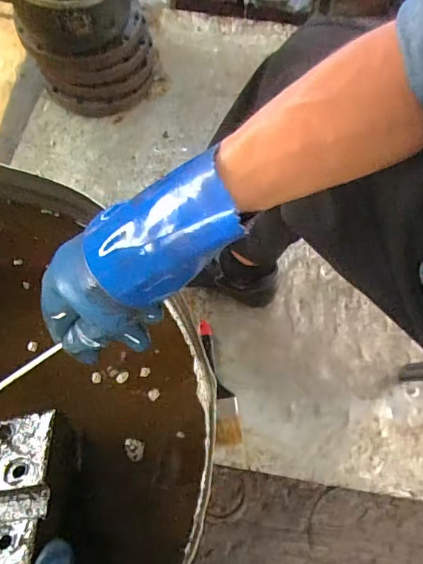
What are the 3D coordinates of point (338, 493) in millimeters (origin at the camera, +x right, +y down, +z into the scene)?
(202, 335, 750)

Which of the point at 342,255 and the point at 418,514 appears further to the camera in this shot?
the point at 418,514

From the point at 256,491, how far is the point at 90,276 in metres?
0.577

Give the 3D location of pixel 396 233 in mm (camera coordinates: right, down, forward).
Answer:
(174, -46, 426)

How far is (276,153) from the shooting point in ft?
0.972

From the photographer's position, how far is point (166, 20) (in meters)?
1.175

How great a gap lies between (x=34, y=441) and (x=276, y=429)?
473 mm

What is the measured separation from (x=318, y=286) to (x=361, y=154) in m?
0.587

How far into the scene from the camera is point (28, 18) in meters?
0.839

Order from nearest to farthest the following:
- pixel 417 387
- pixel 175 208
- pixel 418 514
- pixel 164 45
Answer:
1. pixel 175 208
2. pixel 418 514
3. pixel 417 387
4. pixel 164 45

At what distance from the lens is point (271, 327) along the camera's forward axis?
2.778 ft

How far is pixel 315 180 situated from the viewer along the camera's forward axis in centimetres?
32.4

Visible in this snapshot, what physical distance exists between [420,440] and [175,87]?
0.931 metres

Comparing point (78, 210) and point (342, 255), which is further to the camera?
point (78, 210)

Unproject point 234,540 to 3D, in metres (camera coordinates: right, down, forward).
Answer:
(0.034, 0.390, 0.716)

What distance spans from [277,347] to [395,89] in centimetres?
58.8

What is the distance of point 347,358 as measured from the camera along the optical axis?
0.833 metres

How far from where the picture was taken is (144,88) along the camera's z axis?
1.088m

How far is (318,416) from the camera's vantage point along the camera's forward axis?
790 millimetres

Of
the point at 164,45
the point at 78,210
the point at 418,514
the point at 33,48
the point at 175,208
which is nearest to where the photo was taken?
the point at 175,208

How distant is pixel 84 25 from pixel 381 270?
30.40 inches

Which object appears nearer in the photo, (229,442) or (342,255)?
(342,255)

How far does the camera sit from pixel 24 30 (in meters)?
0.879
